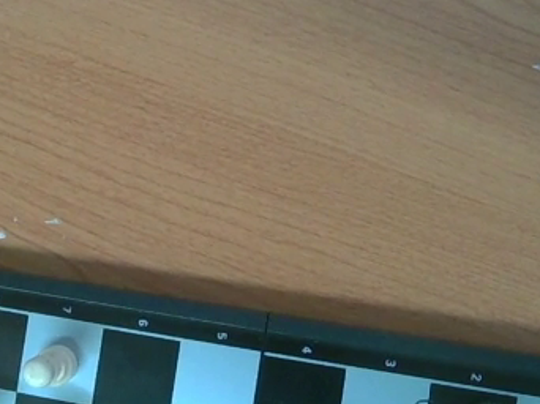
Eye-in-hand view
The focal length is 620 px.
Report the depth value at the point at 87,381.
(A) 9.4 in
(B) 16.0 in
A
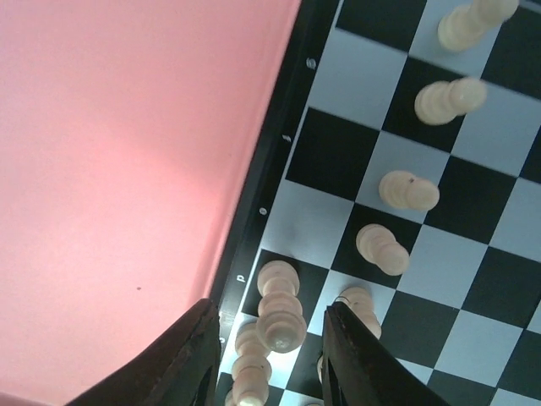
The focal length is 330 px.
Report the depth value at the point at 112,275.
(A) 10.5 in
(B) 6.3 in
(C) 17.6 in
B
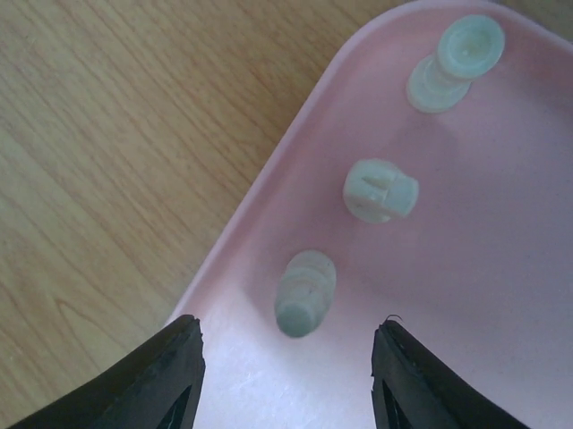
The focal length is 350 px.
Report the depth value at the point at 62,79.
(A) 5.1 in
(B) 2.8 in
A
